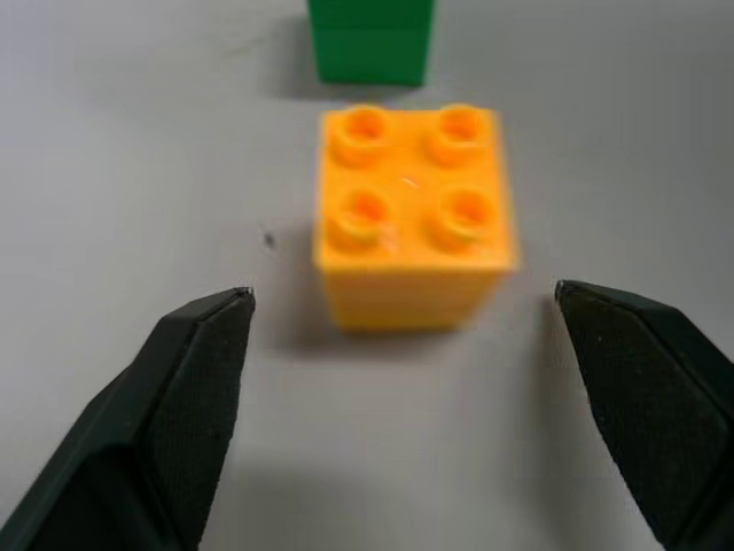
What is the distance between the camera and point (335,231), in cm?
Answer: I'd estimate 7.8 cm.
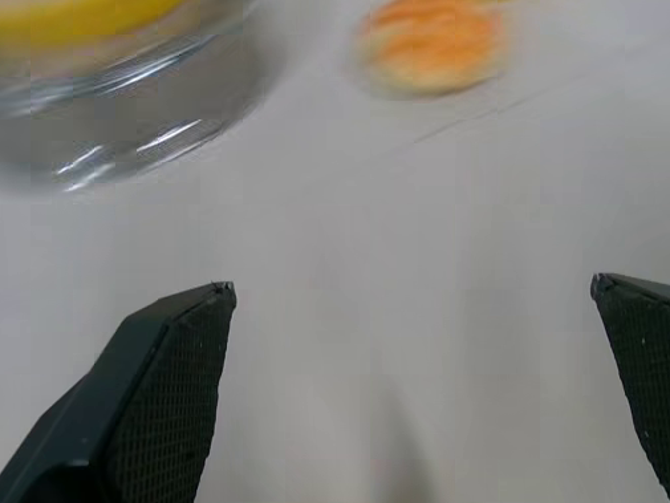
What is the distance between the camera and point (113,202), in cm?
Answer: I'd estimate 30.5 cm.
